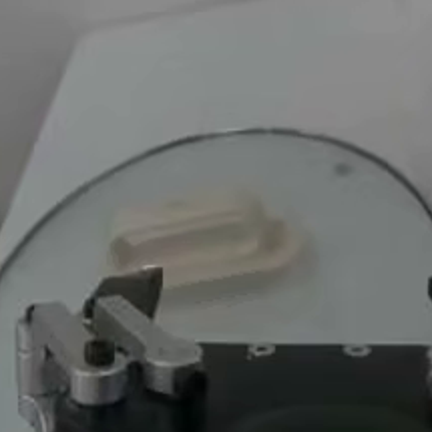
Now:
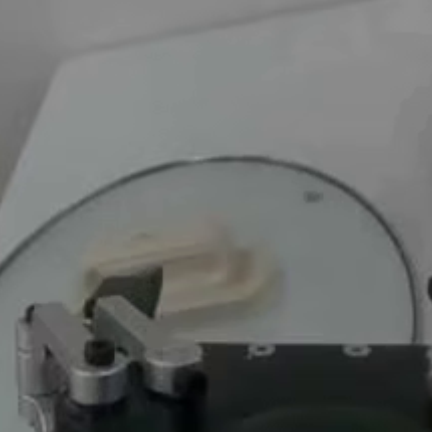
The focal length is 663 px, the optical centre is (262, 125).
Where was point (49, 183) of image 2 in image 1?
[72, 156]
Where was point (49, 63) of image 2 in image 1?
[69, 38]
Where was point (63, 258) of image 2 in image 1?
[88, 229]
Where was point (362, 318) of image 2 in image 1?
[398, 290]
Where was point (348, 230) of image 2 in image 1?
[381, 201]
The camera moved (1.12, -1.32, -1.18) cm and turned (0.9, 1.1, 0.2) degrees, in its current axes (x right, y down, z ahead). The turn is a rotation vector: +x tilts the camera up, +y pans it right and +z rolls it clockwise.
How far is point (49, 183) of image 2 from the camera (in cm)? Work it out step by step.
In image 1: (72, 156)
Lens distortion: small
With the camera's turn undone = (72, 156) rotated by (-0.9, -1.1, -0.2) degrees = (58, 167)
Disparity in y = 167 - 183 = -16 px
Pixels from centre = 167 - 125 = 42 px
Depth = (focal length × move down - pixels from centre × move ahead) / disparity = (663 × (-1.32) - 42 × (-1.18)) / (-16) = (-875.16 - (-49.56)) / (-16) = -825.6 / (-16) = 51.6 cm
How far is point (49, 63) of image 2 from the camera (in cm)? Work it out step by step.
In image 1: (69, 38)
Lens distortion: small
With the camera's turn undone = (69, 38) rotated by (-0.9, -1.1, -0.2) degrees = (55, 49)
Disparity in y = 49 - 63 = -14 px
Pixels from centre = 49 - 125 = -76 px
Depth = (focal length × move down - pixels from centre × move ahead) / disparity = (663 × (-1.32) - (-76) × (-1.18)) / (-14) = (-875.16 - 89.68) / (-14) = -964.84 / (-14) = 68.9 cm
